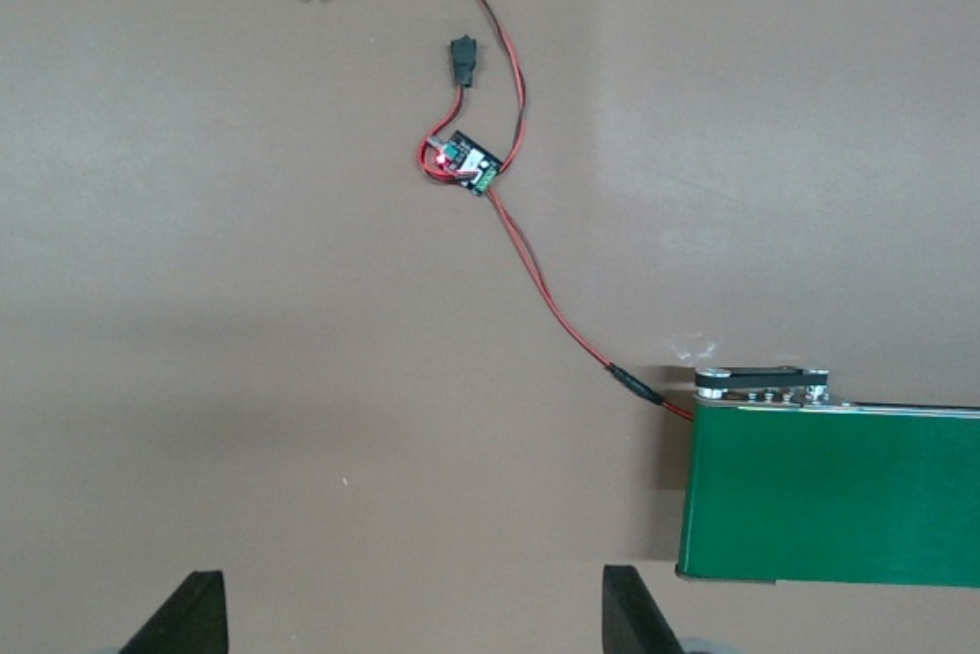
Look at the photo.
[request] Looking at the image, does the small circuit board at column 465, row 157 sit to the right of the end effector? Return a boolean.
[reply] True
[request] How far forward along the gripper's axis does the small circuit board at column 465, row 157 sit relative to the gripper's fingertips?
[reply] 0.391 m.
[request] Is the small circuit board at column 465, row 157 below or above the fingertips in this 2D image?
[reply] Above.
